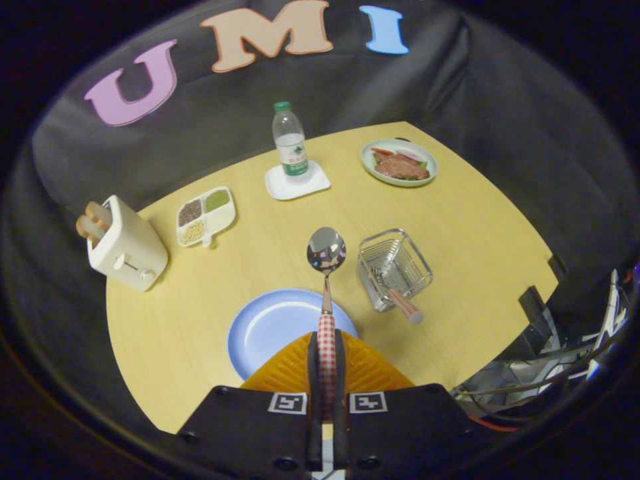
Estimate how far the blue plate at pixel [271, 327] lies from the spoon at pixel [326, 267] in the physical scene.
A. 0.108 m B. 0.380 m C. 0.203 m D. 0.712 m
C. 0.203 m
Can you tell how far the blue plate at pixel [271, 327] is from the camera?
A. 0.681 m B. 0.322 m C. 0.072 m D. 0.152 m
B. 0.322 m
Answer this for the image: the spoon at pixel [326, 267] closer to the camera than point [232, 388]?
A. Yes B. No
B. No
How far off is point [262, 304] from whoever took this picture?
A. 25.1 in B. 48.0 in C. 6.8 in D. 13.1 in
D. 13.1 in
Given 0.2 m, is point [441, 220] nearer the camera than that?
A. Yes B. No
B. No
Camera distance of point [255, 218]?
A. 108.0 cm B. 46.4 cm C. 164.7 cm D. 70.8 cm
B. 46.4 cm
